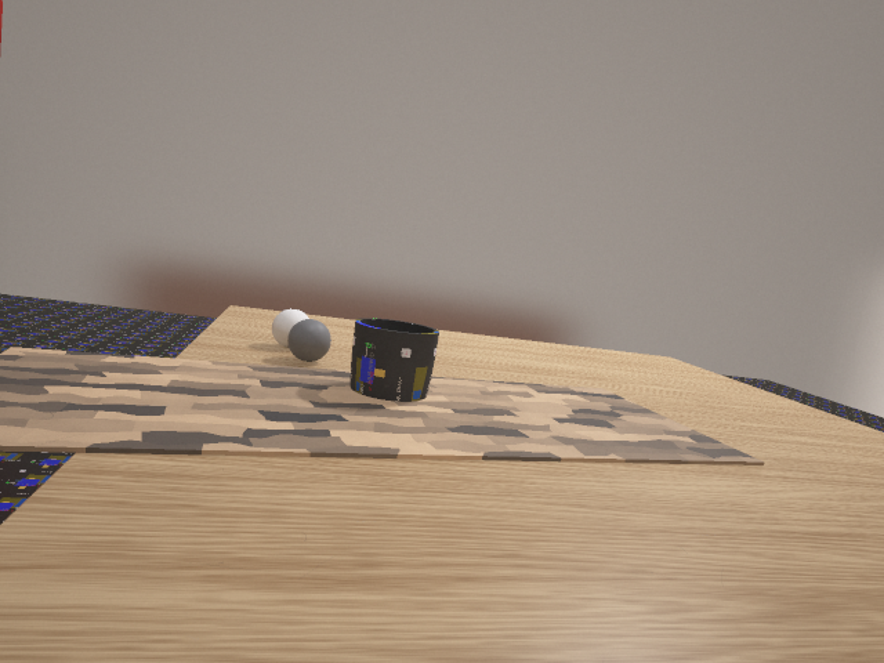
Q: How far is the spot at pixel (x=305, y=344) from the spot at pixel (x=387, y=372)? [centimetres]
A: 13.2
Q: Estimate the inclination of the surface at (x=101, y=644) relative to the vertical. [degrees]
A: 90
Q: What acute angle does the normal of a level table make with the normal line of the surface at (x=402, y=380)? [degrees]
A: 86
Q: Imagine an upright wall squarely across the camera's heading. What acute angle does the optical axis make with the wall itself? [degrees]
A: 82
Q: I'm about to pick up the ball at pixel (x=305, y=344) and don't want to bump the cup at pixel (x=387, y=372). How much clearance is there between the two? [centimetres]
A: 6.7
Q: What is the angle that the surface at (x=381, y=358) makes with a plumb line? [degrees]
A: 2
